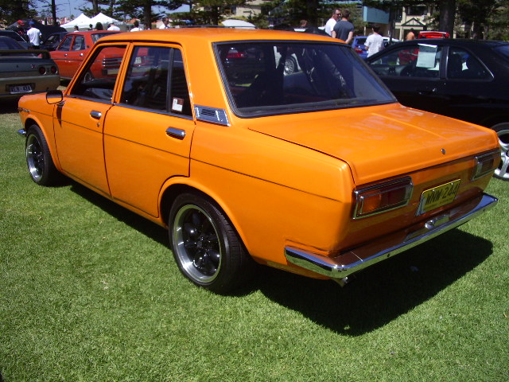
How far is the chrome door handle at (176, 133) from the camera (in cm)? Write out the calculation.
Opposite edges: (165, 130), (185, 136)
True span ≈ 10.8 cm
Span in pixels = √((185 − 165)² + (136 − 130)²) = 21 px
Focal length ≈ 510 px
Depth = focal length × true span / span in pixels = 510 × 10.8 / 21 = 262.3 cm
